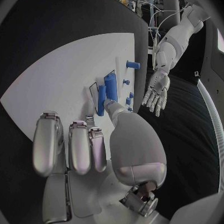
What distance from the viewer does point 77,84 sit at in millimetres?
117

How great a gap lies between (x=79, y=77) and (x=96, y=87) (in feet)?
0.118

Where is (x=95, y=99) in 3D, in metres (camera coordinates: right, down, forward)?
(-0.034, -0.021, 0.150)

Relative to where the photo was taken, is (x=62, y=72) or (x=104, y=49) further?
(x=104, y=49)

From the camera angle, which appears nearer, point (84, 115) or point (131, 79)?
point (84, 115)

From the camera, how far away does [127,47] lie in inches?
8.85

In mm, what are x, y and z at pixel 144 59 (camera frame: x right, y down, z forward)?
(233, -299, 465)

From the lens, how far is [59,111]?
0.323 feet

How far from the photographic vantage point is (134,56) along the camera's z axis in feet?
0.980

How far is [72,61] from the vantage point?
0.316 feet

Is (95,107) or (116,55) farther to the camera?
(116,55)

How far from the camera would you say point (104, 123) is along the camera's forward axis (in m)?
0.220

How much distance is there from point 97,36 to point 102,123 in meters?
0.175

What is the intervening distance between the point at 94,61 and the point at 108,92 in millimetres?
59

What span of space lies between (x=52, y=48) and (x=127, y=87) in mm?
268

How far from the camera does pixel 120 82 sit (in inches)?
8.98

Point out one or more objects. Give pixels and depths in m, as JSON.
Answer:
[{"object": "block", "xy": [107, 92], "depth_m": 0.158}]

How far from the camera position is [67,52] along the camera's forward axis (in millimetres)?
86
